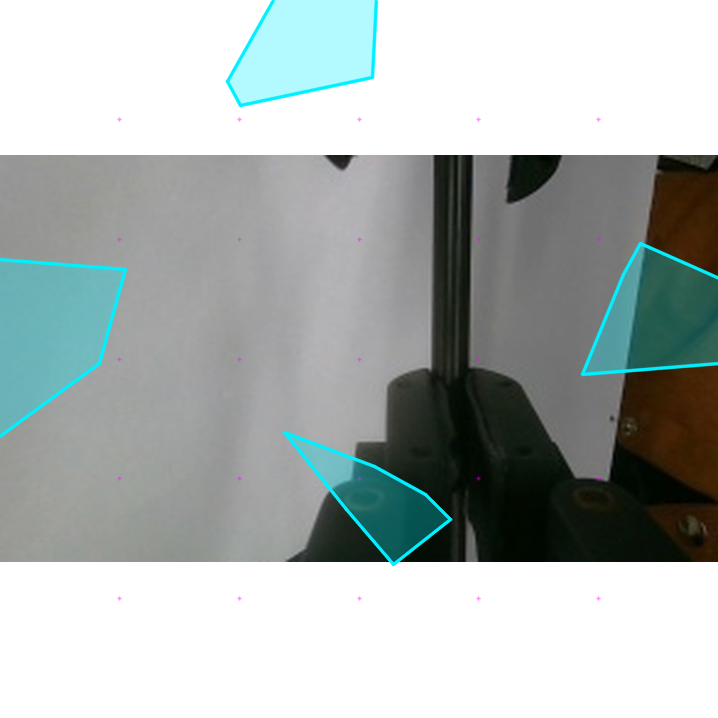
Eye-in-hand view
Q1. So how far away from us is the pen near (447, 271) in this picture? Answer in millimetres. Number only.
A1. 84

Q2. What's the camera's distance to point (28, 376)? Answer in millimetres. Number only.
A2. 188

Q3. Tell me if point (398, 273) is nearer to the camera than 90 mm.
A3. No.

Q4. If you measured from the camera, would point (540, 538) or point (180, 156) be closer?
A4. point (540, 538)

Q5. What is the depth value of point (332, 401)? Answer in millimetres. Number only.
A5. 189

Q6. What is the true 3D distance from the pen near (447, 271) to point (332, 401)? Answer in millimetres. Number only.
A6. 111

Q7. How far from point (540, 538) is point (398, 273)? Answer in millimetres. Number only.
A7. 138

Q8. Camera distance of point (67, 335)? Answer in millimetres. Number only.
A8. 191

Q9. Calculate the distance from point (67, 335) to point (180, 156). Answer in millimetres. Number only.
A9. 77

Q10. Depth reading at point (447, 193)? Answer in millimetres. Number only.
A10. 83

